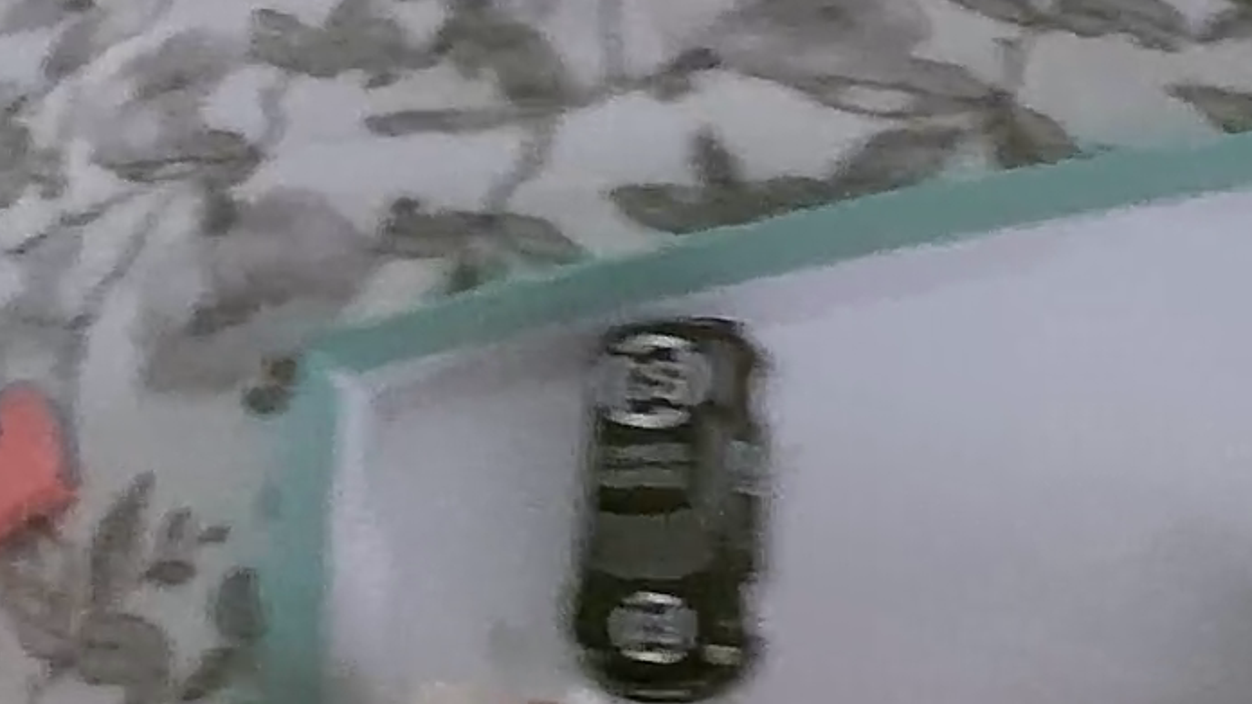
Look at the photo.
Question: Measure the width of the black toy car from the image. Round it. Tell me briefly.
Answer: About 3 cm, judging by the image.

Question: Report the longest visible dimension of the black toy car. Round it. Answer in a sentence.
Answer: It's about 7 cm long.

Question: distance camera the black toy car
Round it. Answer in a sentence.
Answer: The camera is 19 cm from the black toy car.

